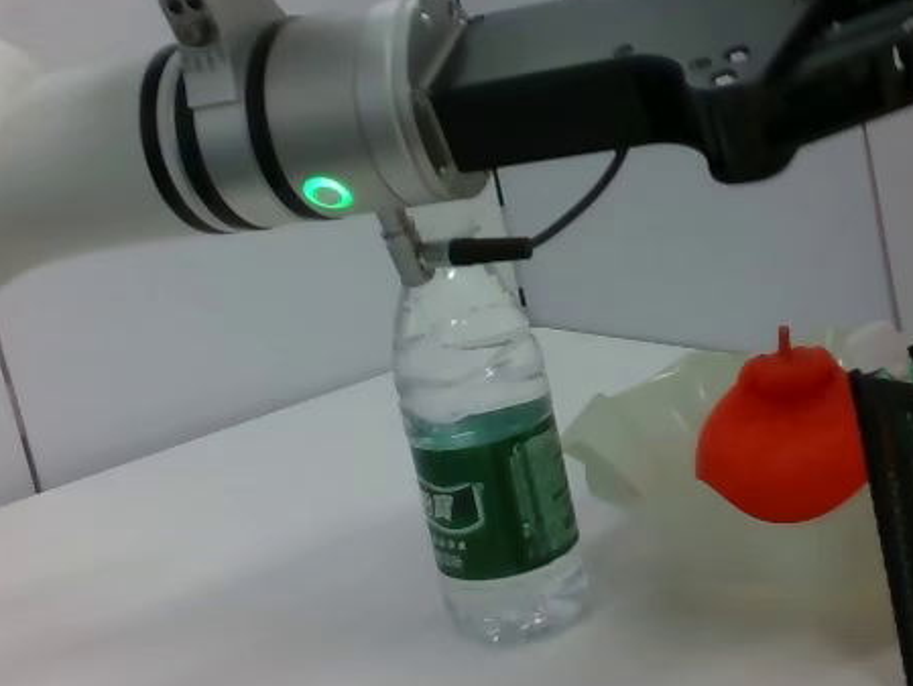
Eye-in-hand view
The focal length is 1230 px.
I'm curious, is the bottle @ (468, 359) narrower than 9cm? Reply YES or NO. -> YES
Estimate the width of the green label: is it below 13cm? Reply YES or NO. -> YES
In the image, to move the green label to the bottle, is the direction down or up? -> up
